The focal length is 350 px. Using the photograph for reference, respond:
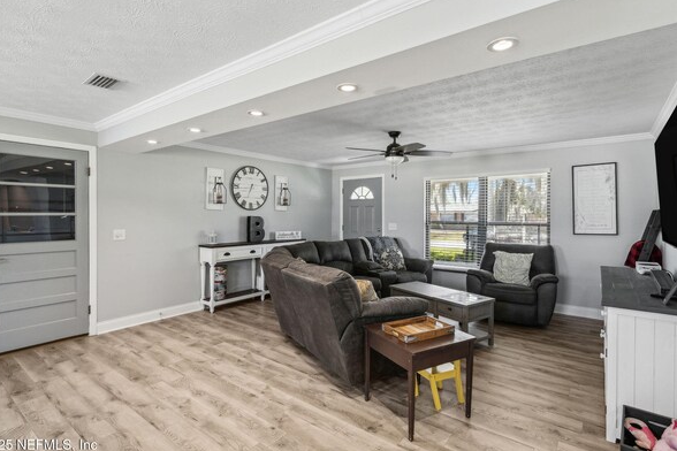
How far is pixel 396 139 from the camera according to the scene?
15.7 ft

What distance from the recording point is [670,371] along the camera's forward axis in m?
1.98

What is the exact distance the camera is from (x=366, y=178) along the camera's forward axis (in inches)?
275

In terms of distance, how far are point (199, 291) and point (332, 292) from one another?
3286 millimetres

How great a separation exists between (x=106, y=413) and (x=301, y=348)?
68.0 inches

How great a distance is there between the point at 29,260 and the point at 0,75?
1912 mm

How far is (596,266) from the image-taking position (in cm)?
467

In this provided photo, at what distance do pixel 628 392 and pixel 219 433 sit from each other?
2502 millimetres

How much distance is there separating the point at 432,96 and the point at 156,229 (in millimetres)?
3803

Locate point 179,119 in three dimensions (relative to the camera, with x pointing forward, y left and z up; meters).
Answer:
(2.99, 1.36, 0.91)

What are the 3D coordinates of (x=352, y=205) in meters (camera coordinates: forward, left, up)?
(7.20, -0.29, 0.41)

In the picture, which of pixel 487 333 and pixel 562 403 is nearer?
pixel 562 403

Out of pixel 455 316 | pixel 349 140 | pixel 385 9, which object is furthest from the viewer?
pixel 349 140

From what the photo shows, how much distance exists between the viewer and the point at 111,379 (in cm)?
300

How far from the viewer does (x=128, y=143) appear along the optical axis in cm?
385

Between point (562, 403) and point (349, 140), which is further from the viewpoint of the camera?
point (349, 140)

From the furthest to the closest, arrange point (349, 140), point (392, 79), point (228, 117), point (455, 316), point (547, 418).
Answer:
point (349, 140) → point (455, 316) → point (228, 117) → point (547, 418) → point (392, 79)

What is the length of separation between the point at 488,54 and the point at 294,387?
8.74ft

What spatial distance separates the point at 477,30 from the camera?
1473mm

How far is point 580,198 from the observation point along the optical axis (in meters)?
4.73

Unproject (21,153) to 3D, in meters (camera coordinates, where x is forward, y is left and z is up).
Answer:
(3.58, 3.23, 0.73)

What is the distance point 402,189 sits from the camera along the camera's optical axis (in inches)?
255

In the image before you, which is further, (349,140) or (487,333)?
(349,140)
